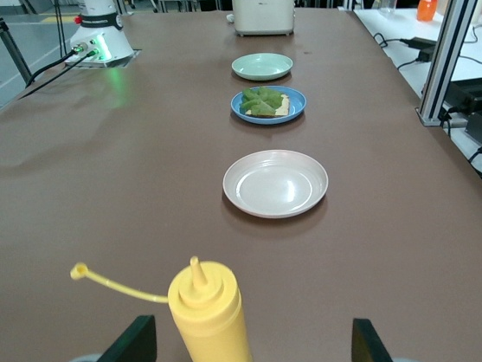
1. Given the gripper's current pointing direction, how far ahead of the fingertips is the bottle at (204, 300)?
approx. 10.5 cm
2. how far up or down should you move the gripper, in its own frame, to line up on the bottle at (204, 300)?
3.2 cm down
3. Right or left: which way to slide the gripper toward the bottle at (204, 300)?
left
